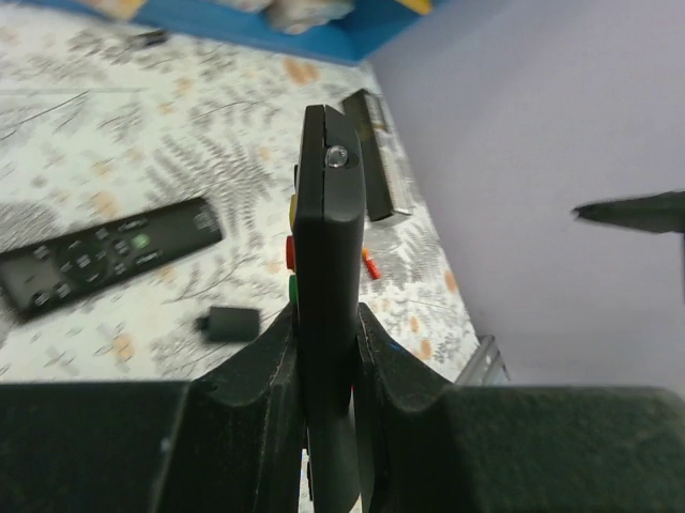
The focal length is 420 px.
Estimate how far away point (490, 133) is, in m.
0.685
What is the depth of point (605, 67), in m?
0.588
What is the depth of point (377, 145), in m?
0.555
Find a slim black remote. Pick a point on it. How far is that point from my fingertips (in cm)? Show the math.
Where the fingertips would meet: pixel (330, 311), depth: about 14.9 cm
Slim black remote: pixel (50, 273), depth: about 22.9 cm
Forward = object depth - fingertip depth = 22.9 - 14.9 = 8.0 cm
Right of the fingertips: about -15.5 cm
Down from the fingertips: about -1.1 cm
Total distance = sqrt(forward^2 + right^2 + down^2) = sqrt(8.0^2 + (-15.5)^2 + (-1.1)^2) = 17.5 cm
